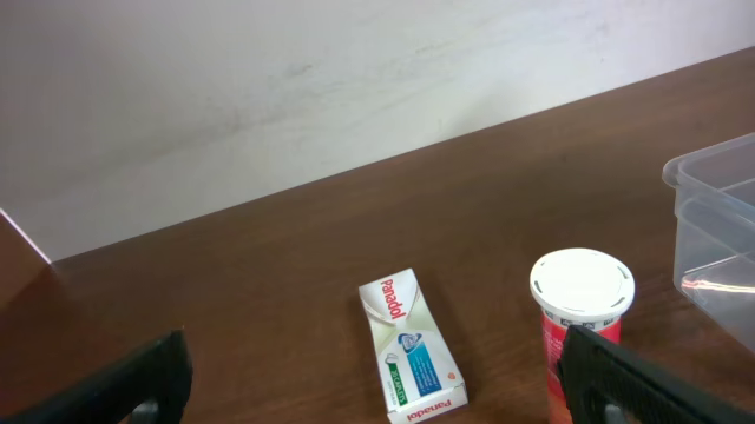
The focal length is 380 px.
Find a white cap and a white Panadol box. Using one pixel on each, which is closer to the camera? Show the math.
White cap: pixel (580, 278), depth: about 14.4 cm
White Panadol box: pixel (420, 376), depth: about 24.8 cm
Depths: 14.4 < 24.8
Closer: white cap
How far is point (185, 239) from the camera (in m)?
0.585
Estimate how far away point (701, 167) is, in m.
0.241
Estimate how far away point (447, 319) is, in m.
0.315
